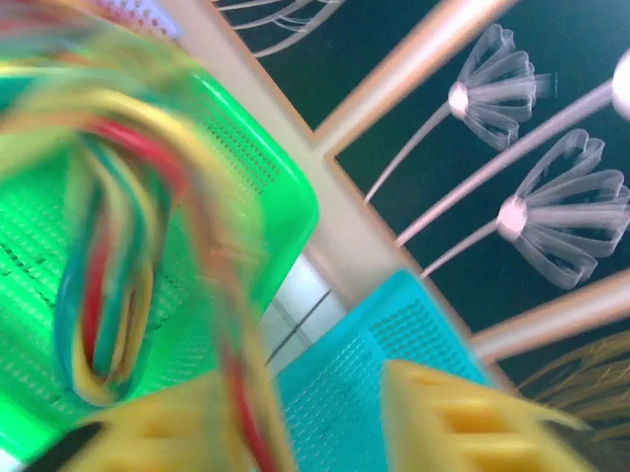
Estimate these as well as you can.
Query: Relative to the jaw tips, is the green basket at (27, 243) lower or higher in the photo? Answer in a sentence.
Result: The green basket at (27, 243) is higher in the photo.
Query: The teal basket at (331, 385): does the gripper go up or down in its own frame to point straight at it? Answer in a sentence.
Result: For pointing at the teal basket at (331, 385), the required vertical shift in the gripper's frame is down.
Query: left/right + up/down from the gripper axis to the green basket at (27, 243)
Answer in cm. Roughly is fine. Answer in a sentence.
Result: Move the gripper 24 centimeters left and 7 centimeters down.
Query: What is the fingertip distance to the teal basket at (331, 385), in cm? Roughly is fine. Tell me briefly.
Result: 39 centimeters.
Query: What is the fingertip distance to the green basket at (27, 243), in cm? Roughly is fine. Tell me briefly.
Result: 33 centimeters.
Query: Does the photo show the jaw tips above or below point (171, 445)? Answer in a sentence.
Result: The jaw tips appear above point (171, 445) in the photo.
